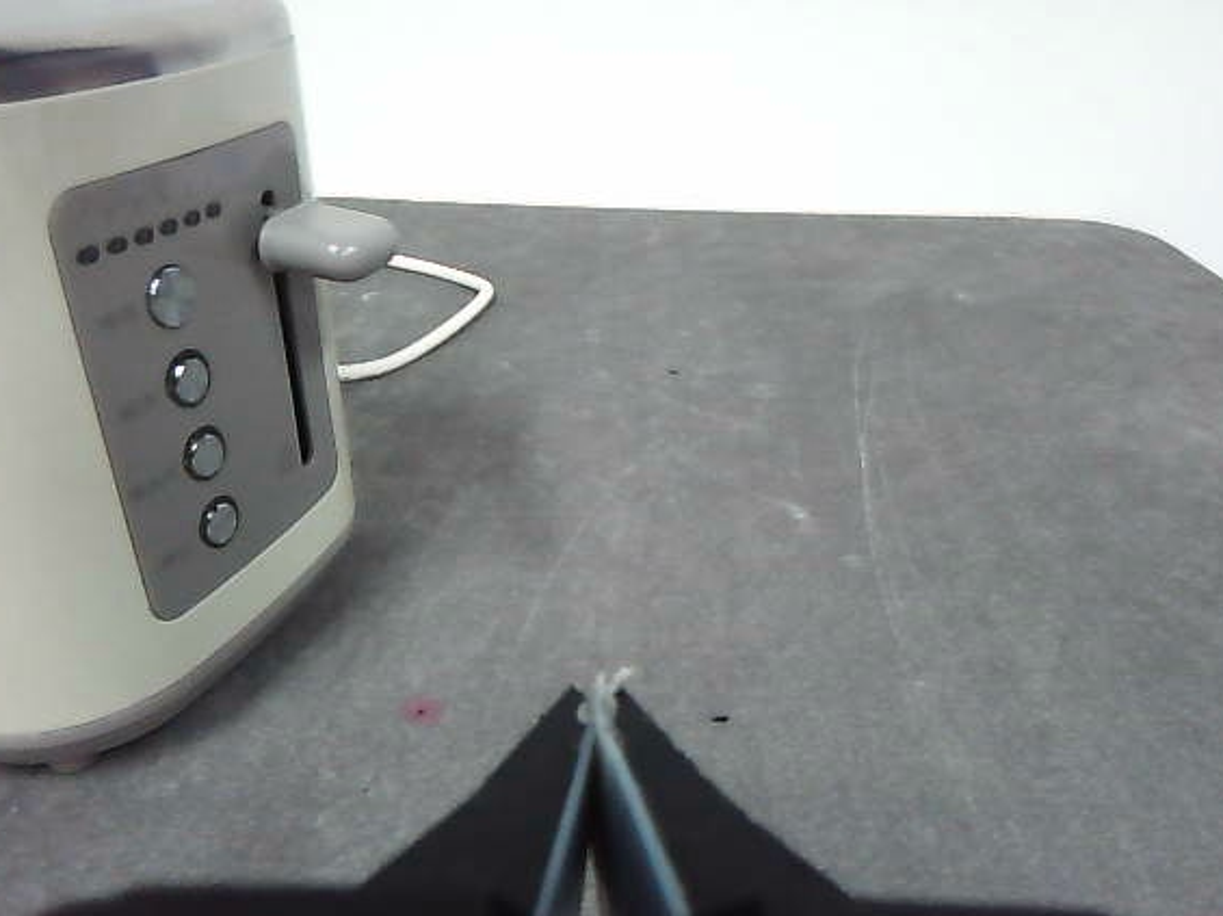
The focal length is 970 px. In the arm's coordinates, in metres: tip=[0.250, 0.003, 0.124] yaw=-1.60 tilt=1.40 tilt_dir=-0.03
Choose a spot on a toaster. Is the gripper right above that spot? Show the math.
Toaster: pixel (130, 492)
Where the gripper would land: below the image
Offset right in the image ≈ -0.111 m
Offset up in the image ≈ 0.095 m
Image right, in the arm's axes = (cos(yaw), sin(yaw)) = (cos(-1.60), sin(-1.60)) = (-0.029, -1.000)
Image up, in the arm's axes = (-sin(yaw), cos(yaw)) = (1.000, -0.029)
Move = offset right · image right + offset up · image up = -0.111 · (-0.029, -1.000) + 0.095 · (1.000, -0.029) = (0.098, 0.108) m
New position = tip + move = (0.250, 0.003) + (0.098, 0.108) = (0.348, 0.111) m
Length of the move = √(0.098² + 0.108²) = 0.146 m
Lined up (within 0.02 m)? 0.146 ≥ 0.02, so no
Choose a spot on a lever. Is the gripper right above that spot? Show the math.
Lever: pixel (319, 239)
Where the gripper would land: below the image
Offset right in the image ≈ -0.074 m
Offset up in the image ≈ 0.141 m
Image right, in the arm's axes = (cos(yaw), sin(yaw)) = (cos(-1.60), sin(-1.60)) = (-0.029, -1.000)
Image up, in the arm's axes = (-sin(yaw), cos(yaw)) = (1.000, -0.029)
Move = offset right · image right + offset up · image up = -0.074 · (-0.029, -1.000) + 0.141 · (1.000, -0.029) = (0.143, 0.070) m
New position = tip + move = (0.250, 0.003) + (0.143, 0.070) = (0.393, 0.073) m
Length of the move = √(0.143² + 0.070²) = 0.159 m
Lined up (within 0.02 m)? 0.159 ≥ 0.02, so no
